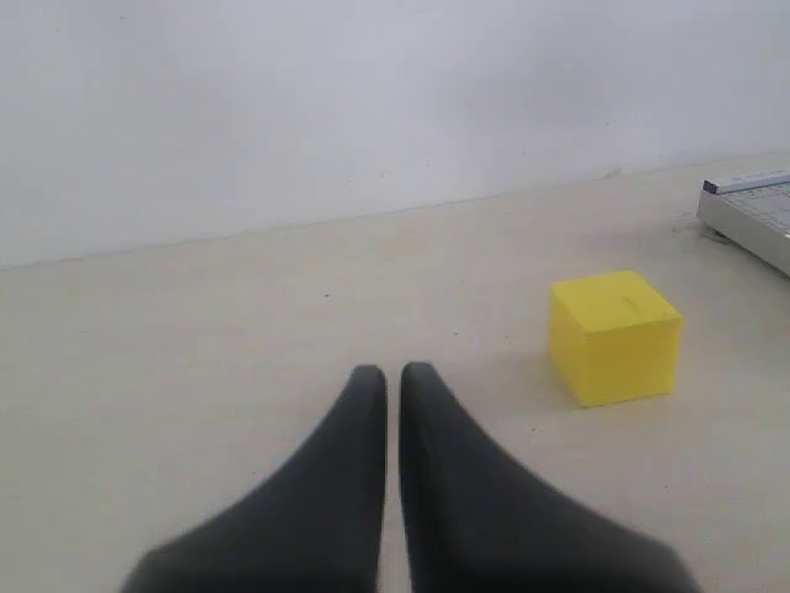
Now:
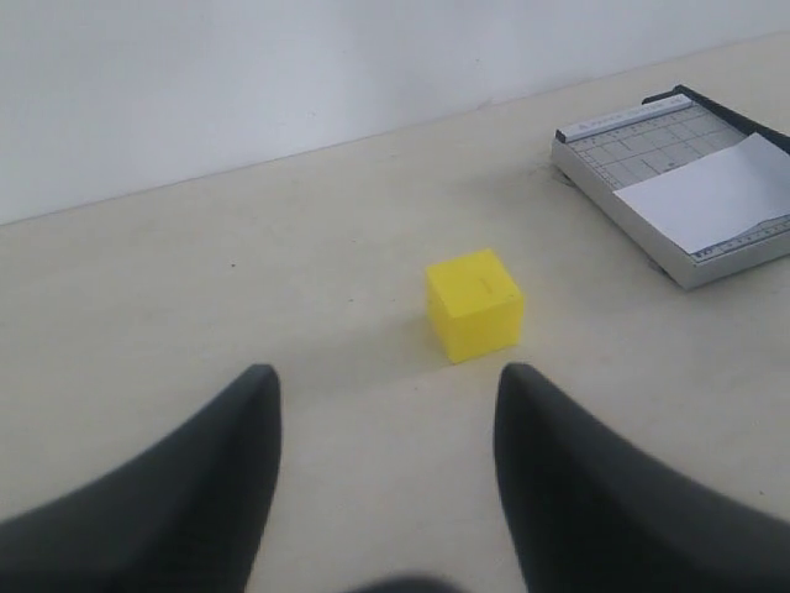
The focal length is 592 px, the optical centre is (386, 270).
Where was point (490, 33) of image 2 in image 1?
[623, 95]
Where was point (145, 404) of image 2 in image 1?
[208, 415]
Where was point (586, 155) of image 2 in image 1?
[745, 204]
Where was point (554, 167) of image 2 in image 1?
[703, 225]
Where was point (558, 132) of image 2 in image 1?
[707, 183]
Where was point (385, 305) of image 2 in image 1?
[496, 341]
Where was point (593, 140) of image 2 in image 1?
[751, 192]
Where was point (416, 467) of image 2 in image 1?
hidden
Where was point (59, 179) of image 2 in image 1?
[173, 211]
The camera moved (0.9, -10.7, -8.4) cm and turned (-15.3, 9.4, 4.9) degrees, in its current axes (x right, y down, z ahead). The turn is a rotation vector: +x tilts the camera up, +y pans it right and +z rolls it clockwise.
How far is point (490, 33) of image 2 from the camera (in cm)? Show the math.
Same point in image 1: (623, 95)
Lens distortion: small
With the camera's turn undone = (623, 95) rotated by (15.3, -9.4, -4.9) degrees = (515, -100)
Disparity in y = -100 - 33 = -133 px
Pixels from centre = -100 - 270 = -370 px
Depth = (focal length × move down - pixels from centre × move ahead) / disparity = (592 × (-10.7) - (-370) × (-8.4)) / (-133) = (-6334.4 - 3108) / (-133) = -9442.4 / (-133) = 71.0 cm
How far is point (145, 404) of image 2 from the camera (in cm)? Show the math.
Same point in image 1: (208, 415)
Lens distortion: small
With the camera's turn undone = (208, 415) rotated by (15.3, -9.4, -4.9) degrees = (110, 277)
Disparity in y = 277 - 404 = -127 px
Pixels from centre = 277 - 270 = 7 px
Depth = (focal length × move down - pixels from centre × move ahead) / disparity = (592 × (-10.7) - 7 × (-8.4)) / (-127) = (-6334.4 - (-58.8)) / (-127) = -6275.6 / (-127) = 49.4 cm
